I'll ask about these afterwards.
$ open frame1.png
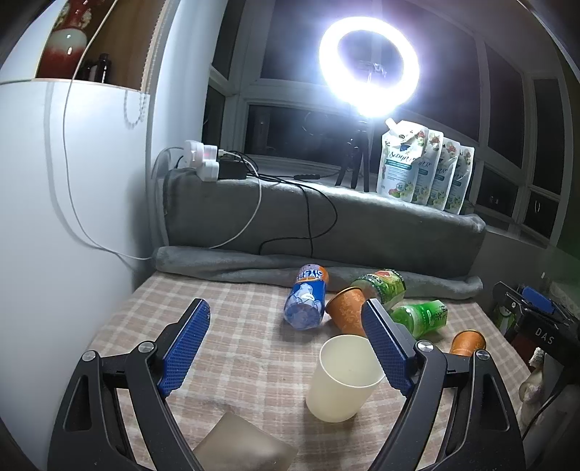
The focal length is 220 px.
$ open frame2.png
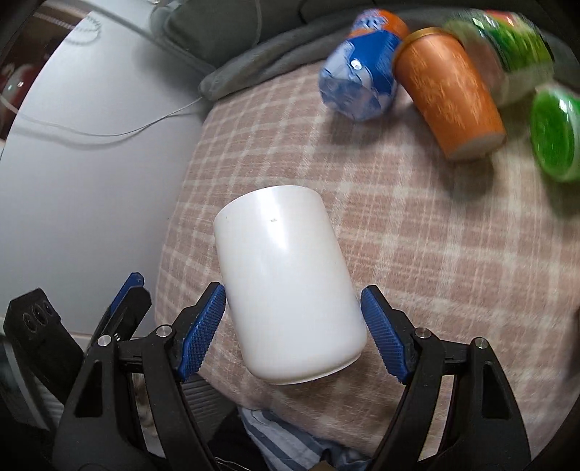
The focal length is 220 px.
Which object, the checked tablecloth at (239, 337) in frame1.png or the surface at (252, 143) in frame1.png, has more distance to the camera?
The surface at (252, 143) in frame1.png, by depth.
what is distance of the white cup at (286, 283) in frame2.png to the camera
Around 9.6 cm.
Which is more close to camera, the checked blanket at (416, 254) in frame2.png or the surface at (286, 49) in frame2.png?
I'd say the checked blanket at (416, 254) in frame2.png.
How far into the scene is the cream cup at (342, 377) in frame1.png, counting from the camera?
Looks like 25.3 cm.
